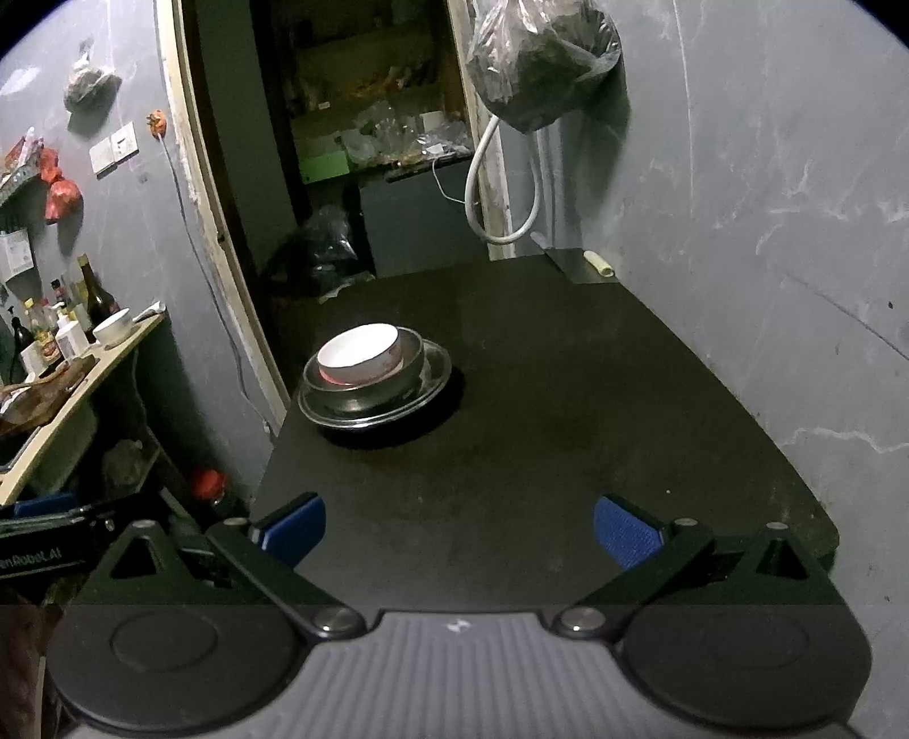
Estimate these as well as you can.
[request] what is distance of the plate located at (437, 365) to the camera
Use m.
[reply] approximately 0.437 m
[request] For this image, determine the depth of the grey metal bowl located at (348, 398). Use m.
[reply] approximately 0.391 m
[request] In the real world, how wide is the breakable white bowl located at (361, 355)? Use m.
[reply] approximately 0.083 m
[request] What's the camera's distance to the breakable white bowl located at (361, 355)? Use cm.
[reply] approximately 39.6 cm
